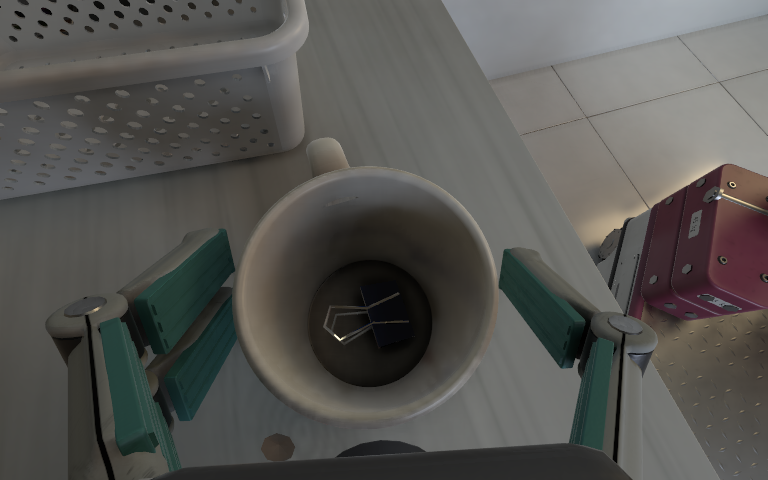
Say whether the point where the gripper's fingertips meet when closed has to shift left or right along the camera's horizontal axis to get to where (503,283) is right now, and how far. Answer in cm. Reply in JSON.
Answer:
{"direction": "right", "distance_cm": 5.4}

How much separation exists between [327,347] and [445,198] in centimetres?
10.9

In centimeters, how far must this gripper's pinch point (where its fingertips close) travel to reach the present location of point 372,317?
4.4

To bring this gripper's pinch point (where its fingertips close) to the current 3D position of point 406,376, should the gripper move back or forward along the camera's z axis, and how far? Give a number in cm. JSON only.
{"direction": "forward", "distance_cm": 3.1}

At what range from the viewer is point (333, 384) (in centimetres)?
13.9

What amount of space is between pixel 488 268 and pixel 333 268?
0.103 metres

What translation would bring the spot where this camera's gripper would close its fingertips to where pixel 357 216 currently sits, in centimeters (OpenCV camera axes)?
(-0.6, -2.6, 0.8)

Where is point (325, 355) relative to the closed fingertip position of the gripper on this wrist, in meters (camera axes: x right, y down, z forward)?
(-0.026, 0.045, 0.042)

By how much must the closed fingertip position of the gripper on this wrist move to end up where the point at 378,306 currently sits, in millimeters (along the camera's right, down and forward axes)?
(2, 19, 41)

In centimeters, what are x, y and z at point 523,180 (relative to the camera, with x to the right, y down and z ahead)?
(9.5, -4.1, 22.5)

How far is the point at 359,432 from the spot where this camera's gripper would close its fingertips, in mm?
90

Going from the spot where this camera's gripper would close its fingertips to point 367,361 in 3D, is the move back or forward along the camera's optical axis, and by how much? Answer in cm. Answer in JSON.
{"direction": "forward", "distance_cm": 4.1}

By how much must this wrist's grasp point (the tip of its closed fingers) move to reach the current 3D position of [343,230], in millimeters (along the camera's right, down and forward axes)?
(-13, -20, 17)

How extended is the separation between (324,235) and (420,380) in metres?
0.070

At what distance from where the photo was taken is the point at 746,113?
1241mm

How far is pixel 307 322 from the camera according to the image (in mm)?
179

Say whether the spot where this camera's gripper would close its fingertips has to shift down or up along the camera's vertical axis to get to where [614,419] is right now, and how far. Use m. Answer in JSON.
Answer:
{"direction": "down", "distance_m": 0.019}

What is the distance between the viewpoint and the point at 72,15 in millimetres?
236

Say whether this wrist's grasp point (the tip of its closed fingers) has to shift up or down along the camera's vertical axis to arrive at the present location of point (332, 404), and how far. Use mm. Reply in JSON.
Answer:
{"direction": "down", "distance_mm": 31}

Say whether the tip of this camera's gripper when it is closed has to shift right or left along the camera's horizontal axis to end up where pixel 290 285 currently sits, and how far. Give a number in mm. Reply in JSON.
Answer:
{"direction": "left", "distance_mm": 35}
